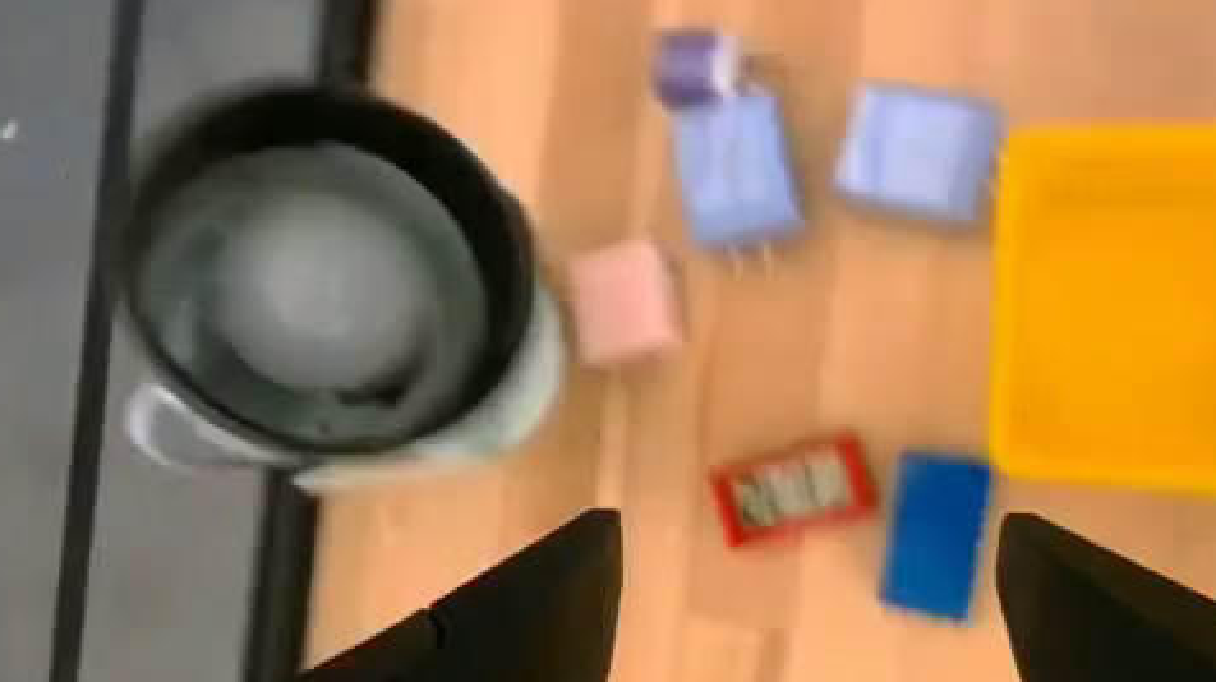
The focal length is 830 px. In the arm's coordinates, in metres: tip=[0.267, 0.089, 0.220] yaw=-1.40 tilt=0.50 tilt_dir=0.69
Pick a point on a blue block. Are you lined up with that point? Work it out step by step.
Blue block: pixel (941, 535)
Going straight down, the gripper lands at: (908, 496)
Error right in the image ≈ 0.012 m
Error up in the image ≈ -0.014 m
Image right, in the arm's axes = (cos(yaw), sin(yaw)) = (cos(-1.40), sin(-1.40)) = (0.170, -0.985)
Image up, in the arm's axes = (-sin(yaw), cos(yaw)) = (0.985, 0.170)
Move = error right * image right + error up * image up = 0.012 * (0.170, -0.985) + (-0.014) * (0.985, 0.170) = (-0.012, -0.014) m
Goal = tip + move = (0.267, 0.089) + (-0.012, -0.014) = (0.255, 0.075) m
Distance to move = sqrt((-0.012)^2 + (-0.014)^2) = 0.018 m
Lined up (within 0.02 m)? 0.018 < 0.02, so yes
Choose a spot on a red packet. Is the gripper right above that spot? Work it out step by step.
Red packet: pixel (788, 489)
Going straight down, the gripper lands at: (908, 496)
Error right in the image ≈ -0.048 m
Error up in the image ≈ 0.003 m
Image right, in the arm's axes = (cos(yaw), sin(yaw)) = (cos(-1.40), sin(-1.40)) = (0.170, -0.985)
Image up, in the arm's axes = (-sin(yaw), cos(yaw)) = (0.985, 0.170)
Move = error right * image right + error up * image up = -0.048 * (0.170, -0.985) + 0.003 * (0.985, 0.170) = (-0.005, 0.048) m
Goal = tip + move = (0.267, 0.089) + (-0.005, 0.048) = (0.262, 0.137) m
Distance to move = sqrt((-0.005)^2 + 0.048^2) = 0.048 m
Lined up (within 0.02 m)? 0.048 >= 0.02, so no
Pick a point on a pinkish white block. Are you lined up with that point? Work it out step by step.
Pinkish white block: pixel (624, 300)
Going straight down, the gripper lands at: (908, 496)
Error right in the image ≈ -0.113 m
Error up in the image ≈ 0.081 m
Image right, in the arm's axes = (cos(yaw), sin(yaw)) = (cos(-1.40), sin(-1.40)) = (0.170, -0.985)
Image up, in the arm's axes = (-sin(yaw), cos(yaw)) = (0.985, 0.170)
Move = error right * image right + error up * image up = -0.113 * (0.170, -0.985) + 0.081 * (0.985, 0.170) = (0.061, 0.125) m
Goal = tip + move = (0.267, 0.089) + (0.061, 0.125) = (0.328, 0.214) m
Distance to move = sqrt(0.061^2 + 0.125^2) = 0.139 m
Lined up (within 0.02 m)? 0.139 >= 0.02, so no
